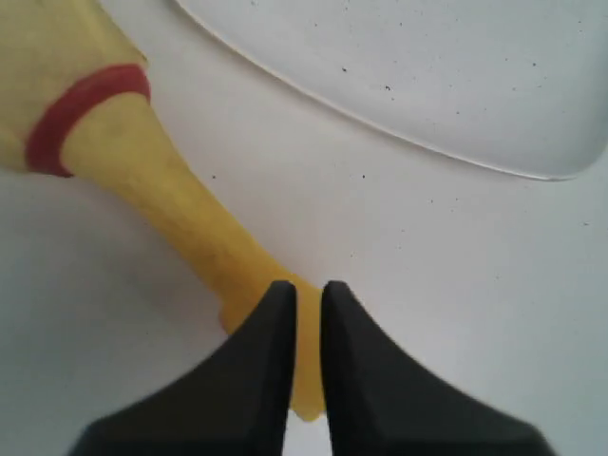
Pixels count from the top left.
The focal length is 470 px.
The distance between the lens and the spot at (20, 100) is 6.3 in.
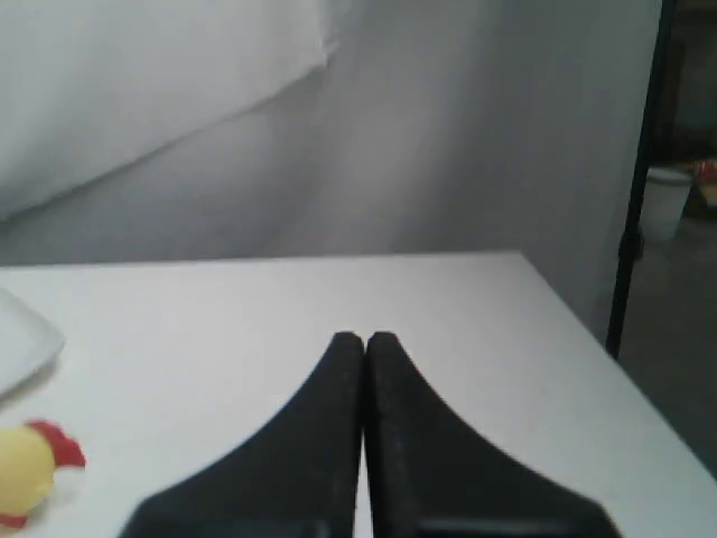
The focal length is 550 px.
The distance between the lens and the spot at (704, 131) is 104.6 in.
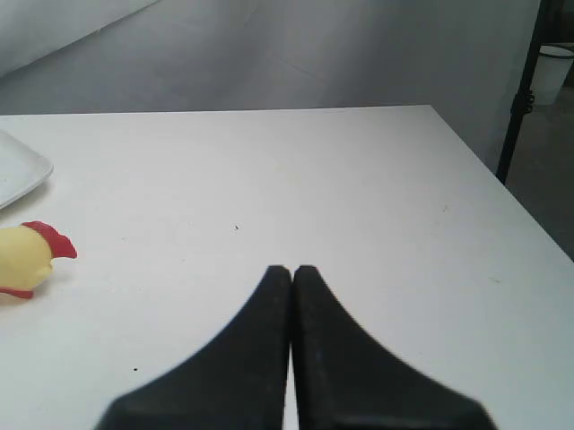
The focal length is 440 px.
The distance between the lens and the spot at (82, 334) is 12.9 in.
